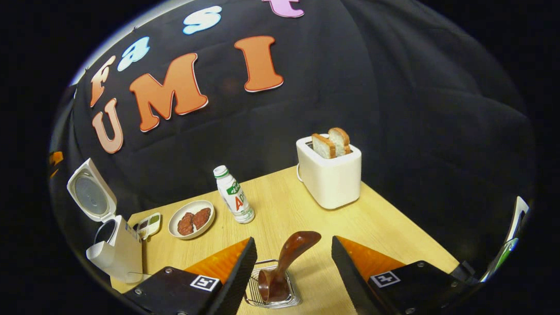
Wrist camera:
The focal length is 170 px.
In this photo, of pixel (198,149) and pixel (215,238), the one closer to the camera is pixel (215,238).
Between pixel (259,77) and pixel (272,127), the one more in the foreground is pixel (259,77).
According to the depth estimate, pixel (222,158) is 69.9 cm from the camera.
